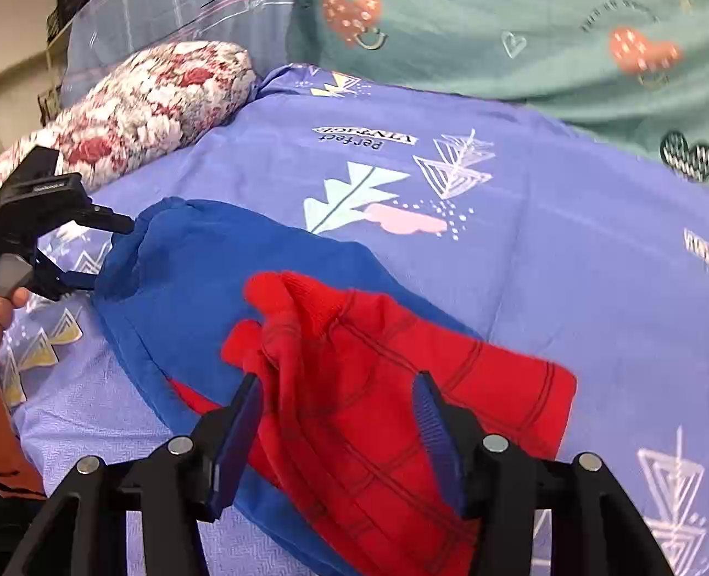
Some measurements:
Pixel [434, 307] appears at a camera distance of 0.232 metres.
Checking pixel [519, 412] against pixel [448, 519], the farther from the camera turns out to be pixel [519, 412].
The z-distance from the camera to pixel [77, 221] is 0.202 metres.
